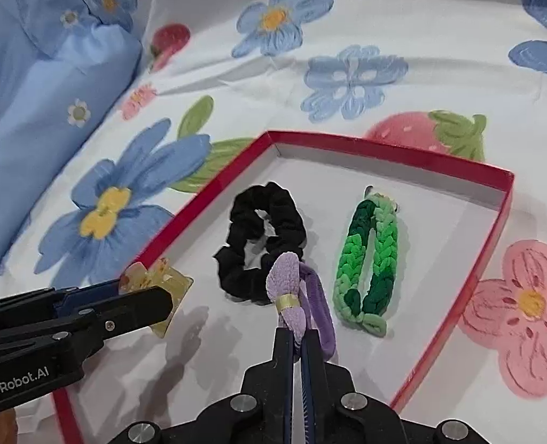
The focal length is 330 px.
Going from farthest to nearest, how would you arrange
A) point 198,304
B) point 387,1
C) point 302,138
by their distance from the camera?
point 387,1 → point 302,138 → point 198,304

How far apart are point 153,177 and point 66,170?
27.9 cm

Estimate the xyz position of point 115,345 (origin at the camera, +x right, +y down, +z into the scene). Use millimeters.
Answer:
(-125, 92, 222)

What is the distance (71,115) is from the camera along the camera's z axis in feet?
1.623

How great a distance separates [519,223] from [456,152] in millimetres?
66

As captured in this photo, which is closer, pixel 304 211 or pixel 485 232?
pixel 485 232

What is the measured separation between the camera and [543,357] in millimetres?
101

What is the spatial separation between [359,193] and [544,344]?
0.150 m

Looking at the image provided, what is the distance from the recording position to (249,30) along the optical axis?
1.303 feet

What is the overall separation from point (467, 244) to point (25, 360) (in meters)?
0.210

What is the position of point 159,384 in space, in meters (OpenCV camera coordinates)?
(-0.075, 0.102, 0.184)

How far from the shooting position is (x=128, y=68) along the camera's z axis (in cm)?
55.5

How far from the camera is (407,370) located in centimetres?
13.1

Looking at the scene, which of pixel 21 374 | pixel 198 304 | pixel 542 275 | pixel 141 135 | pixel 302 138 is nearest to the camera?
pixel 21 374

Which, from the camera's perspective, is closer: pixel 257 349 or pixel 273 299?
pixel 273 299

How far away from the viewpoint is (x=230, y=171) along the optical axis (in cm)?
28.0

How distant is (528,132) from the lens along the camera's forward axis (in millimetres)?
172

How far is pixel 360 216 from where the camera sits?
19.2 cm

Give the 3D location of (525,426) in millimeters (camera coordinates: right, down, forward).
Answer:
(106, 84, 87)

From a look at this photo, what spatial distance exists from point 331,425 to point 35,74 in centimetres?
80.1

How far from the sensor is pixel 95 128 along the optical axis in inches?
20.93

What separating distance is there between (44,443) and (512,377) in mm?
300

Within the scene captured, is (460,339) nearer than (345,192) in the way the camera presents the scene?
Yes
